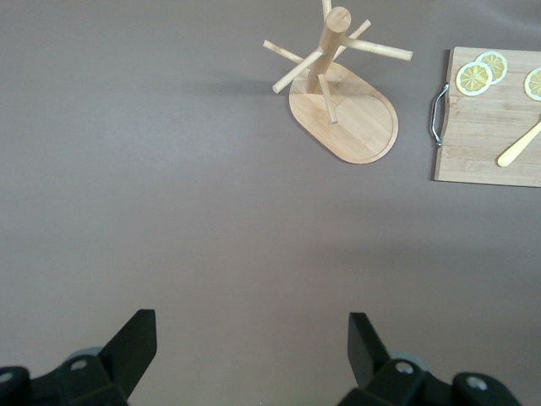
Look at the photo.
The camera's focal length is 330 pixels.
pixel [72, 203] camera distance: 64.5 cm
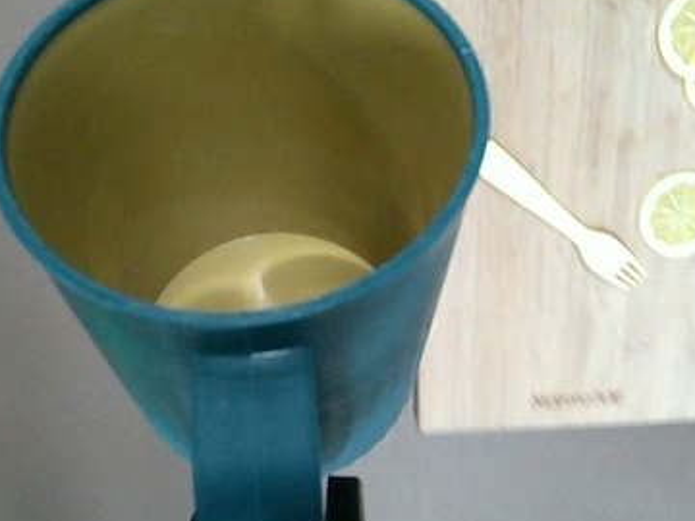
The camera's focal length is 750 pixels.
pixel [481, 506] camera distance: 61.2 cm
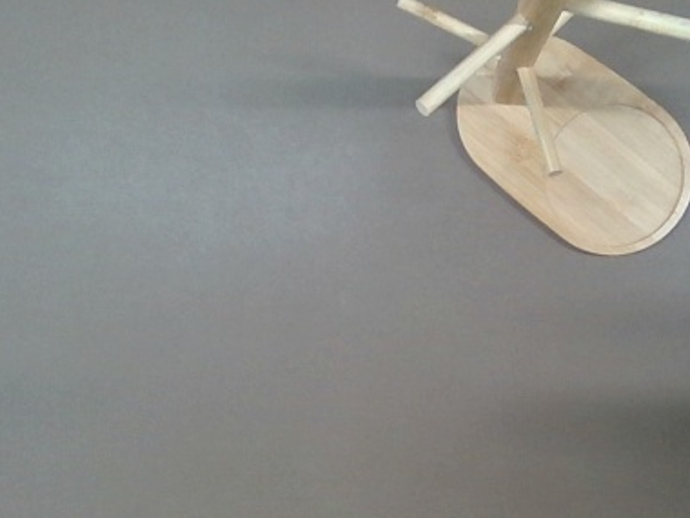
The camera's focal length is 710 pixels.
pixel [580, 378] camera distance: 59.8 cm
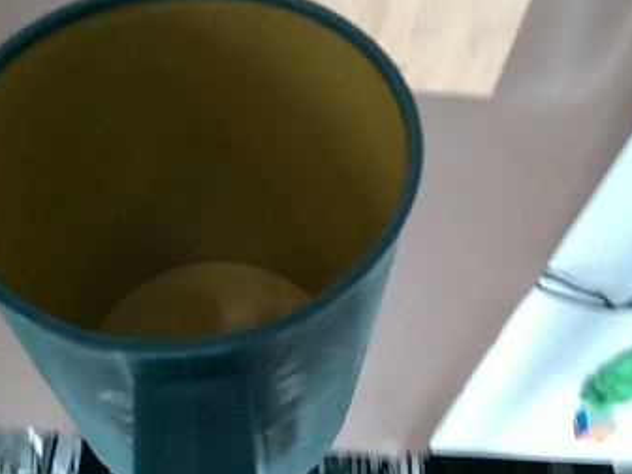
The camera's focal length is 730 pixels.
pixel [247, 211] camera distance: 19.4 cm
